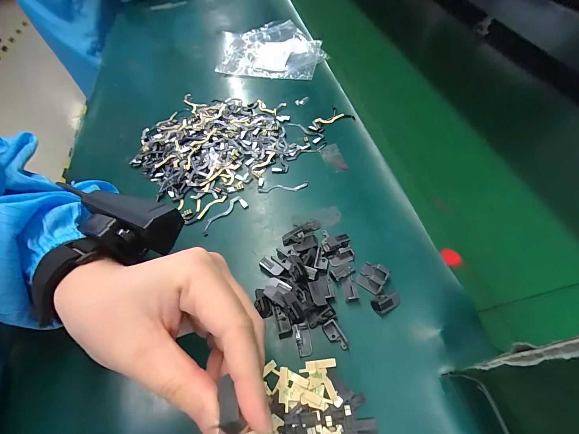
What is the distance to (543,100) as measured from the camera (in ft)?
2.03

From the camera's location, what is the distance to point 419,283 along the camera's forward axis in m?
0.23

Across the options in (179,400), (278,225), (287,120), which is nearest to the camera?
(179,400)

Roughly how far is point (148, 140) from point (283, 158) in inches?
6.77

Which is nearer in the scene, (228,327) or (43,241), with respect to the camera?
(228,327)

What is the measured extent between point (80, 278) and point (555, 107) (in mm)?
889

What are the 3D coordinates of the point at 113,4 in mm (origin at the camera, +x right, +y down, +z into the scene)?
(-421, -508, 669)

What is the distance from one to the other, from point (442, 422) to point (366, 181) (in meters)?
0.20

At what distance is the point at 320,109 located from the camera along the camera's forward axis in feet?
1.25

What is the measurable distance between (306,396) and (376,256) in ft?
0.40

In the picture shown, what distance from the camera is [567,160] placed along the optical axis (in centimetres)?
68.0

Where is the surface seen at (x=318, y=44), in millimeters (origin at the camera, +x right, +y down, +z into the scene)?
(45, -273, 442)

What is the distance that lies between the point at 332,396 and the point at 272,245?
0.414 feet

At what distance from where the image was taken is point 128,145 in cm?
35.1

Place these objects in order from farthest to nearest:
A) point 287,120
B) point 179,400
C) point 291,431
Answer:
point 287,120 > point 291,431 > point 179,400

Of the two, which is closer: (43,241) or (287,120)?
(43,241)

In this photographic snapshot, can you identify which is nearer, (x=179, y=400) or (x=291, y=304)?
(x=179, y=400)

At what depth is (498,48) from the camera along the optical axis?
0.55m

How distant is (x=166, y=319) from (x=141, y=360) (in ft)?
0.07

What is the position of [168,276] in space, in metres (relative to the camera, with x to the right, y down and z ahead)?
(-0.060, 0.029, 0.139)

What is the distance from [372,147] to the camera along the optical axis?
12.67 inches

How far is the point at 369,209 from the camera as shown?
0.27m

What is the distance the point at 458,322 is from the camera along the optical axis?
20.9 cm
